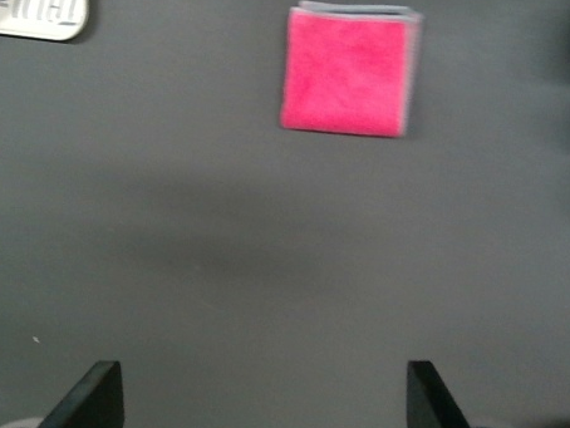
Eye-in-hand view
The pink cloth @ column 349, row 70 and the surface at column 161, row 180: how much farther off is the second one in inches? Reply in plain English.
by 3.3 inches

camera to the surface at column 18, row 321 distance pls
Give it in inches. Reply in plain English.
Maybe 25.2 inches.

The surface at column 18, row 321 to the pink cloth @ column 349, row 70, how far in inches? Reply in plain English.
Close to 20.8 inches.

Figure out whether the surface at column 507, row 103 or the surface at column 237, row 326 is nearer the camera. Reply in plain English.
I'd say the surface at column 507, row 103.

